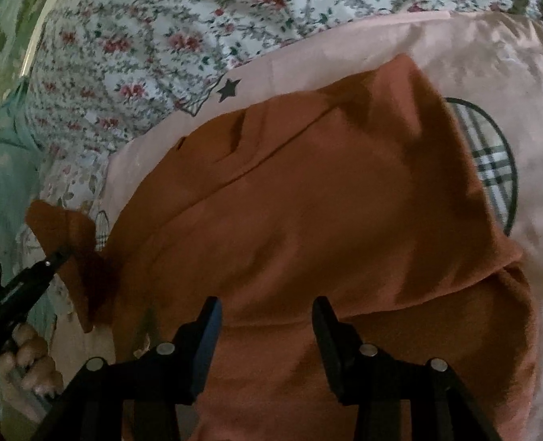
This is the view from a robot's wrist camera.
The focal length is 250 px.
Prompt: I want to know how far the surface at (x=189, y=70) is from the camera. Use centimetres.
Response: 34.2 centimetres

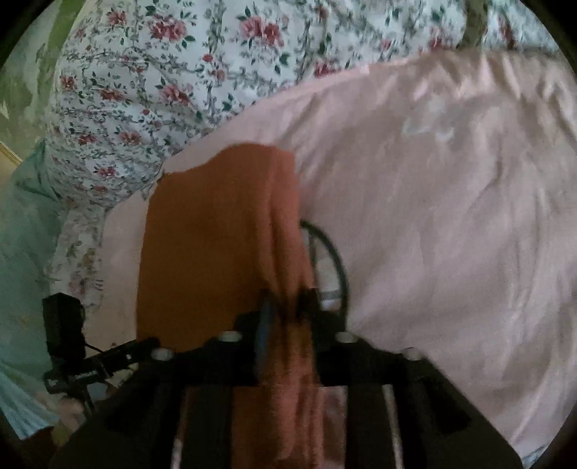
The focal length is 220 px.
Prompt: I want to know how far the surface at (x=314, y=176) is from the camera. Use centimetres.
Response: 17.0 centimetres

